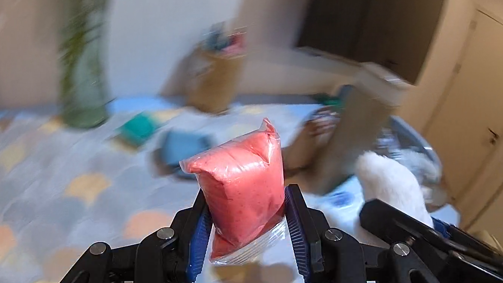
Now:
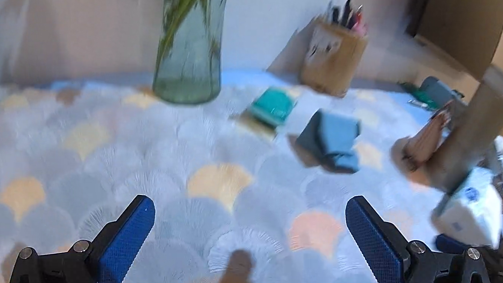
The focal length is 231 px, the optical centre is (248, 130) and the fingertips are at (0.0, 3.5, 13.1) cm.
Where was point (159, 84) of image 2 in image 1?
[64, 113]
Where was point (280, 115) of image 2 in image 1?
[142, 135]
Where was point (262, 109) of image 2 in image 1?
[129, 131]
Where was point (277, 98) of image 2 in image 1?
[140, 121]
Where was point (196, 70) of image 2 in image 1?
[88, 102]
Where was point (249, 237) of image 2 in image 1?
[96, 227]
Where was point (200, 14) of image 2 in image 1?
[88, 56]
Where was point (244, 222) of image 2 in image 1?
[94, 217]
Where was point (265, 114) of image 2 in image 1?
[131, 136]
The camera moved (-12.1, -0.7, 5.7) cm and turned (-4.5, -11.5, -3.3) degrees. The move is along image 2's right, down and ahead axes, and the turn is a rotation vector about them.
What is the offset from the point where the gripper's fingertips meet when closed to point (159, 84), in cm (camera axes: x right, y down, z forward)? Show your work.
Same point in image 1: (64, 113)
Lens distortion: too large to triangulate
Depth ≈ 27.4 cm
Right of the camera ≈ -11.2 cm
Down from the camera ≈ -5.8 cm
Offset = (right, down, depth) − fingertips = (-11.2, -5.8, 27.4) − (0.0, 3.5, 13.1) = (-11.2, -9.3, 14.3) cm
Between the fingers? no
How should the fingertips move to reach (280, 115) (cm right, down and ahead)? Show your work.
Same point in image 1: (142, 135)
Lens distortion: too large to triangulate
Depth ≈ 25.3 cm
Right of the camera = (x − centre x) × depth / focal length = (280 − 248) × 25.3 / 231 = 3.5 cm
Down from the camera = (y − centre y) × depth / focal length = (115 − 130) × 25.3 / 231 = -1.6 cm
Offset = (right, down, depth) − fingertips = (3.5, -1.6, 25.3) − (0.0, 3.5, 13.1) = (3.5, -5.1, 12.2) cm
Between the fingers? no
